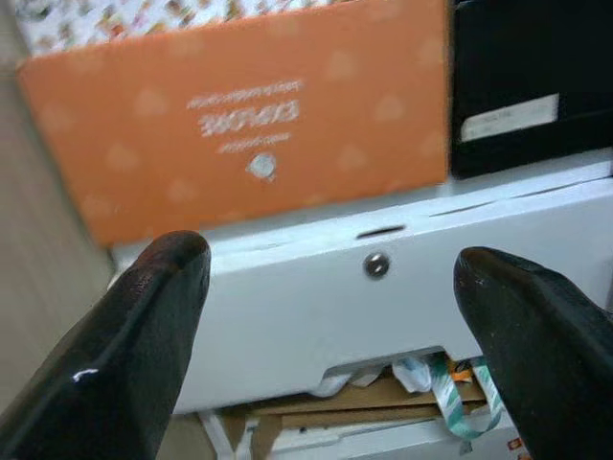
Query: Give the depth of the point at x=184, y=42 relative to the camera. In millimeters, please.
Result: Roughly 244 millimeters.
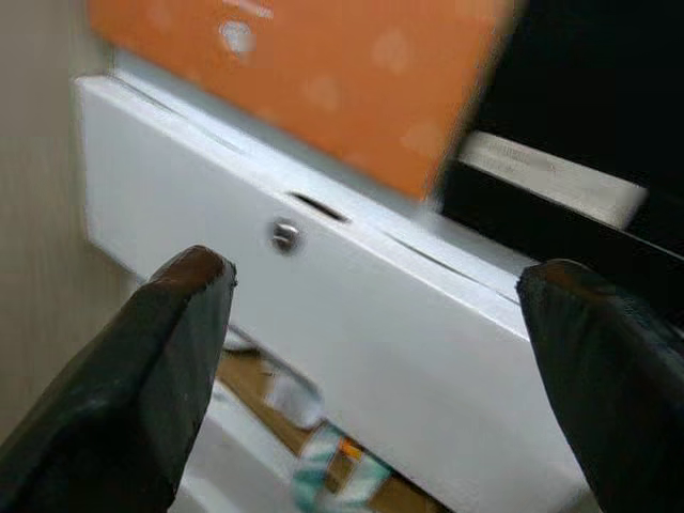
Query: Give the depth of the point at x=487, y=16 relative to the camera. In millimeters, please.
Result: Roughly 169 millimeters.
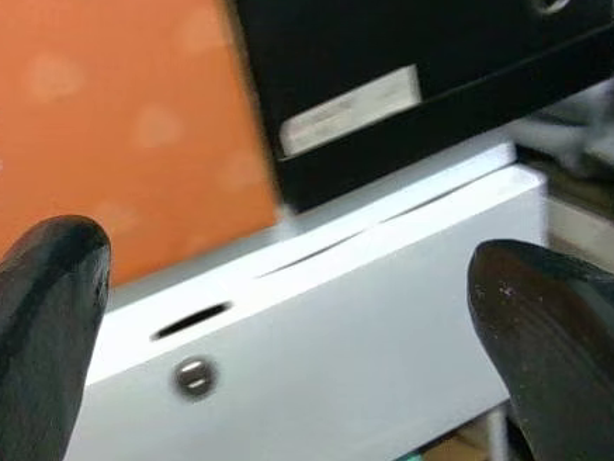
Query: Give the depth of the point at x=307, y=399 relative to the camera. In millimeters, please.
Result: Roughly 305 millimeters.
